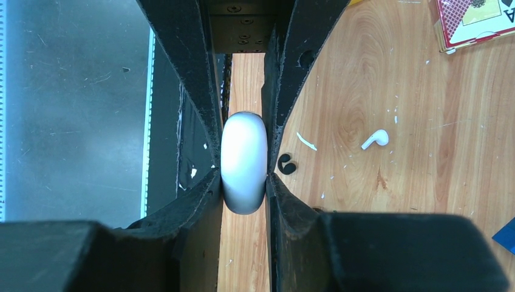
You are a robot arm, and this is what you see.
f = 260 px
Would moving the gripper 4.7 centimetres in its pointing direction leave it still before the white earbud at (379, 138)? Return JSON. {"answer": true}
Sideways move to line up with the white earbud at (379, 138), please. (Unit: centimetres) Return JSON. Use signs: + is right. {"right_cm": 14.8}
